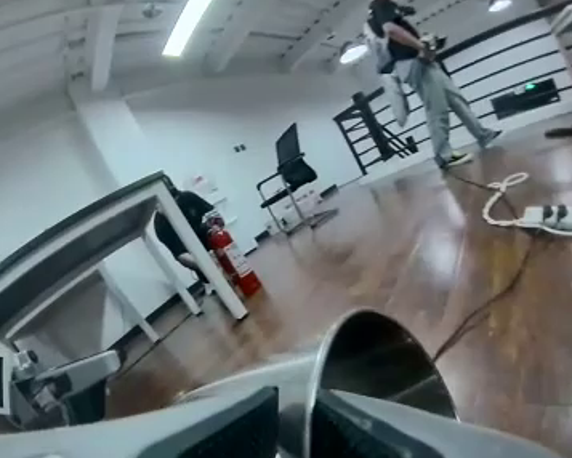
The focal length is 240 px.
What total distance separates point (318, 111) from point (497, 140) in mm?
3857

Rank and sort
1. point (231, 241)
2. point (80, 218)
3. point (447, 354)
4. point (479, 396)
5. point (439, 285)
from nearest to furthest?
point (479, 396) → point (447, 354) → point (439, 285) → point (80, 218) → point (231, 241)

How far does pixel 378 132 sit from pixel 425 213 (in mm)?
3010

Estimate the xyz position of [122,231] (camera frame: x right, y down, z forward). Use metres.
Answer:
(-0.924, -0.011, 1.245)

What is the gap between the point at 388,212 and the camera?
1390mm

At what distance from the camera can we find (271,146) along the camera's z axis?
398.5 cm

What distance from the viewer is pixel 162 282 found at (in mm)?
2522

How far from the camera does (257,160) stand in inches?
147.08

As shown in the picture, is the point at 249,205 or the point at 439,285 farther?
the point at 249,205

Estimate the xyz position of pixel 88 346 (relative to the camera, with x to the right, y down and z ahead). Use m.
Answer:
(-1.983, 1.082, 1.852)

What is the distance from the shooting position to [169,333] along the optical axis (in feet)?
5.07

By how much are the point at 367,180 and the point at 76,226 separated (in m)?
3.18

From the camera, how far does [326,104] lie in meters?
5.17

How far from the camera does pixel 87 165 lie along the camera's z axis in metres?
2.30

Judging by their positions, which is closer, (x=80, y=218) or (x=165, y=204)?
(x=80, y=218)

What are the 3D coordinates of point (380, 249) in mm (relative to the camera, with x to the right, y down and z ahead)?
(393, 77, 961)

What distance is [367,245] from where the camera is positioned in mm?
1071

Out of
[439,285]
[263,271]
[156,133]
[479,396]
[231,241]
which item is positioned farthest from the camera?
[156,133]

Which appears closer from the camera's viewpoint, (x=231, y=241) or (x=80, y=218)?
(x=80, y=218)

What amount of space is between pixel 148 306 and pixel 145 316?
0.11m

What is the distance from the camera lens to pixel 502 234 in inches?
22.26

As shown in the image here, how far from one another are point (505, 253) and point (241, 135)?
372.4 centimetres

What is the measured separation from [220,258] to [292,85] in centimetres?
452.7
